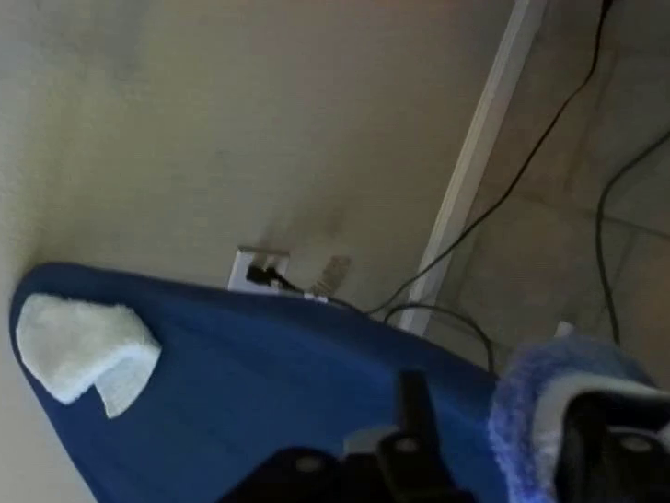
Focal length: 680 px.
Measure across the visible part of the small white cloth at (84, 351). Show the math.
Real span ≈ 11.2 cm
Edges: (69, 404), (99, 304)
Span in pixels = √((99 − 69)² + (404 − 304)²) = 104 px
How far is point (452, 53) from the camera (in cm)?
120.5
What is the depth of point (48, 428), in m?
0.913
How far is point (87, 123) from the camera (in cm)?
80.1
